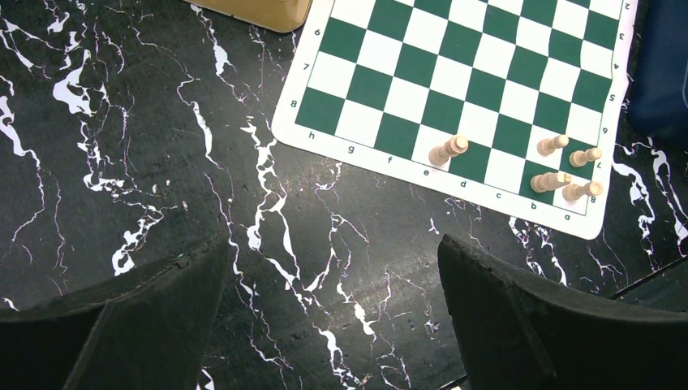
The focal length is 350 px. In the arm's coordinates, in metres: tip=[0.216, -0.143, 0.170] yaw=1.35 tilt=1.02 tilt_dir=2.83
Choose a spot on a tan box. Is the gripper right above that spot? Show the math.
Tan box: pixel (278, 15)
Spot straight below the gripper: (307, 243)
Offset right in the picture: about -0.030 m
Offset up in the picture: about 0.193 m
Picture right, in the arm's axes = (cos(yaw), sin(yaw)) = (cos(1.35), sin(1.35)) = (0.219, 0.976)
Picture up, in the arm's axes = (-sin(yaw), cos(yaw)) = (-0.976, 0.219)
Move = offset right * picture right + offset up * picture up = -0.030 * (0.219, 0.976) + 0.193 * (-0.976, 0.219) = (-0.195, 0.013) m
Target = tip + move = (0.216, -0.143) + (-0.195, 0.013) = (0.021, -0.130) m
Distance to move = sqrt((-0.195)^2 + 0.013^2) = 0.195 m
Lined up (within 0.02 m)? 0.195 >= 0.02, so no
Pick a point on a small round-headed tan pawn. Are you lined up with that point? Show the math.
Small round-headed tan pawn: pixel (454, 146)
Spot straight below the gripper: (307, 243)
Offset right in the picture: about 0.115 m
Offset up in the picture: about 0.078 m
Picture right, in the arm's axes = (cos(yaw), sin(yaw)) = (cos(1.35), sin(1.35)) = (0.219, 0.976)
Picture up, in the arm's axes = (-sin(yaw), cos(yaw)) = (-0.976, 0.219)
Move = offset right * picture right + offset up * picture up = 0.115 * (0.219, 0.976) + 0.078 * (-0.976, 0.219) = (-0.051, 0.129) m
Target = tip + move = (0.216, -0.143) + (-0.051, 0.129) = (0.165, -0.014) m
Distance to move = sqrt((-0.051)^2 + 0.129^2) = 0.139 m
Lined up (within 0.02 m)? 0.139 >= 0.02, so no
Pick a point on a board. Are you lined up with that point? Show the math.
Board: pixel (421, 71)
Spot straight below the gripper: (307, 243)
Offset right in the picture: about 0.106 m
Offset up in the picture: about 0.164 m
Picture right, in the arm's axes = (cos(yaw), sin(yaw)) = (cos(1.35), sin(1.35)) = (0.219, 0.976)
Picture up, in the arm's axes = (-sin(yaw), cos(yaw)) = (-0.976, 0.219)
Move = offset right * picture right + offset up * picture up = 0.106 * (0.219, 0.976) + 0.164 * (-0.976, 0.219) = (-0.137, 0.139) m
Target = tip + move = (0.216, -0.143) + (-0.137, 0.139) = (0.079, -0.004) m
Distance to move = sqrt((-0.137)^2 + 0.139^2) = 0.195 m
Lined up (within 0.02 m)? 0.195 >= 0.02, so no
